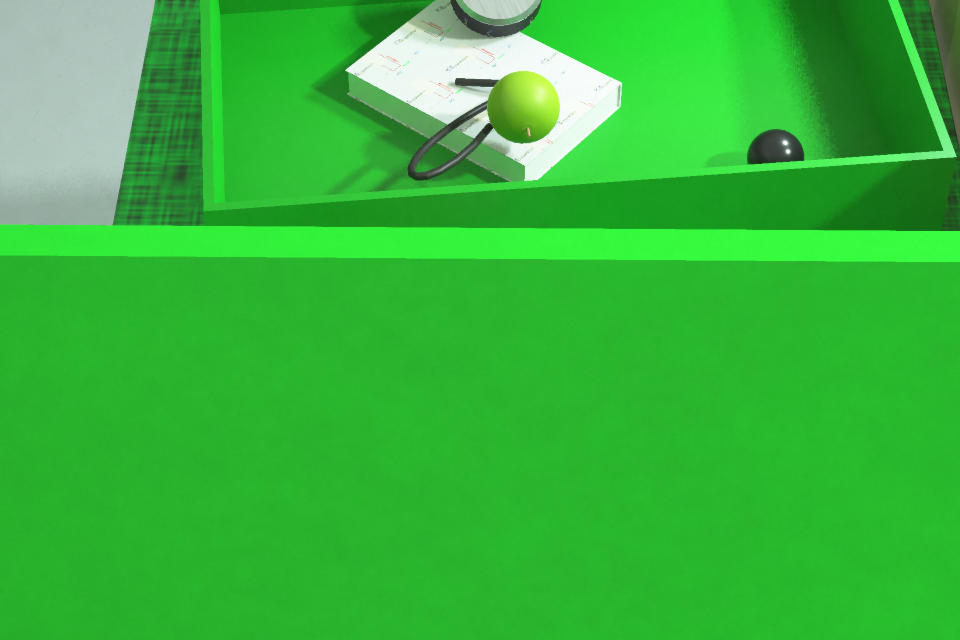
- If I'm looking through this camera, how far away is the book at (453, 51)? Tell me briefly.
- Approximately 194 centimetres.
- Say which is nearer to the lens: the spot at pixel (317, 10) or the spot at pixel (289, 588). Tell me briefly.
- The spot at pixel (289, 588) is closest.
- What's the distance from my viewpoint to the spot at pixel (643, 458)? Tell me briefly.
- Somewhere near 107 centimetres.
